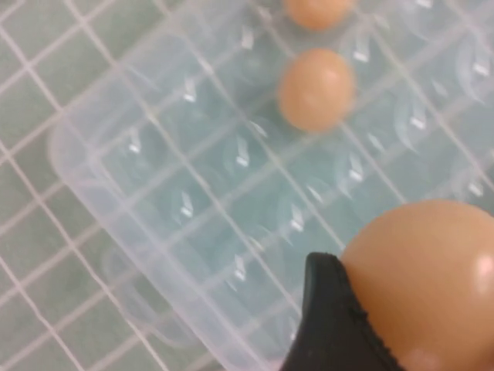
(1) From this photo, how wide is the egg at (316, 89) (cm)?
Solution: Approx. 4 cm.
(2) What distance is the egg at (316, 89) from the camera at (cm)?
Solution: Approx. 25 cm.
